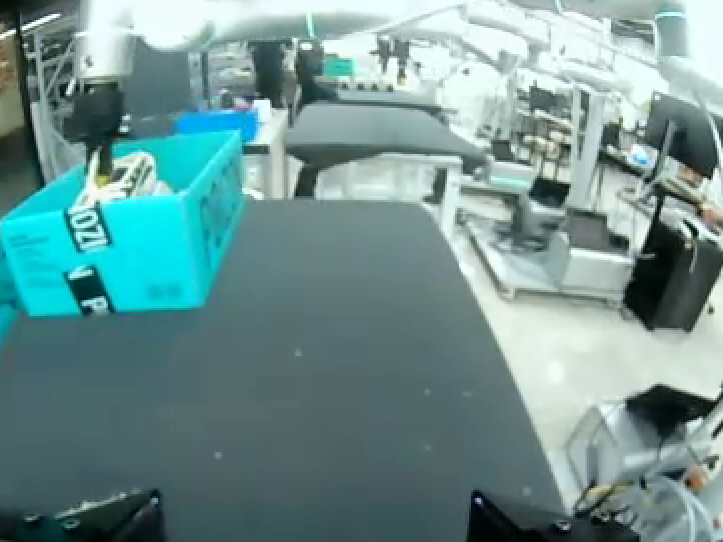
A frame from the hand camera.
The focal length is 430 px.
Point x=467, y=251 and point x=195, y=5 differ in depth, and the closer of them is point x=195, y=5.
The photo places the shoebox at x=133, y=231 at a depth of 44.9 centimeters.
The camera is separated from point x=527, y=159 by 360.1 centimeters.
